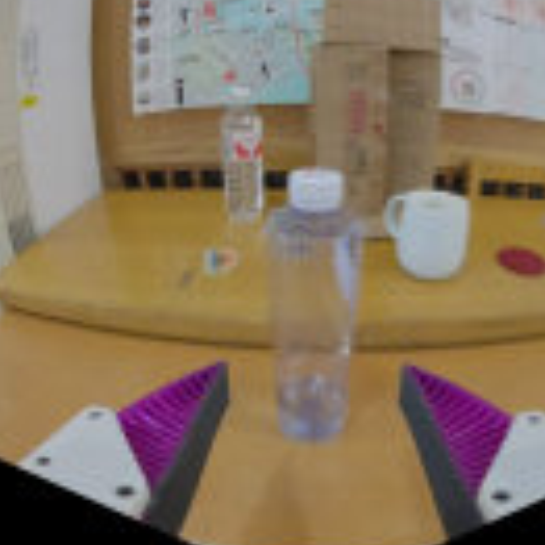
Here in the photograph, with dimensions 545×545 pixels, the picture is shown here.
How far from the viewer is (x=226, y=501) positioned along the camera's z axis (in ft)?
0.846

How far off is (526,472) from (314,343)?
7.35 inches

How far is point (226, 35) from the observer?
2.201 ft

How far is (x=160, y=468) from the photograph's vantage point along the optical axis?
89 millimetres

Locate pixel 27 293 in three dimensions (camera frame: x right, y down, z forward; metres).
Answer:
(-0.367, 0.042, 0.445)

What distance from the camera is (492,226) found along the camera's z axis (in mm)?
578

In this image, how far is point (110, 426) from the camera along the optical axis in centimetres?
9.8

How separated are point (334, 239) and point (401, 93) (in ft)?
1.588

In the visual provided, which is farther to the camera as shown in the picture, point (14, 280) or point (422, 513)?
point (14, 280)

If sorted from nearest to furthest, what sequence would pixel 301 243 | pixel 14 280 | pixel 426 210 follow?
1. pixel 301 243
2. pixel 426 210
3. pixel 14 280

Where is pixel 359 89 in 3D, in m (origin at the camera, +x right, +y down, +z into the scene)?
(0.133, -0.288, 0.511)

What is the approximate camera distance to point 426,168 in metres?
0.605

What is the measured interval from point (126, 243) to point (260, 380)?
33.8 centimetres

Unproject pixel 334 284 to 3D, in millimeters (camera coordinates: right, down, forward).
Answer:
(39, 8, 225)

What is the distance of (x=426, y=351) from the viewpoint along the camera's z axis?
1.297 feet

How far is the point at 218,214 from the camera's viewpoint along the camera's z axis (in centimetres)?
66.7

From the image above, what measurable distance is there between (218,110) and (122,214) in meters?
0.321

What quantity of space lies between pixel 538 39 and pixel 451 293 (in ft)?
2.303

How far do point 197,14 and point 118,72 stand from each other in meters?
0.243

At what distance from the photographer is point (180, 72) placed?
724 mm

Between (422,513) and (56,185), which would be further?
(56,185)

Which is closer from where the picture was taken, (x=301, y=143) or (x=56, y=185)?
(x=56, y=185)

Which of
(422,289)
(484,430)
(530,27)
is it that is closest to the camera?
(484,430)
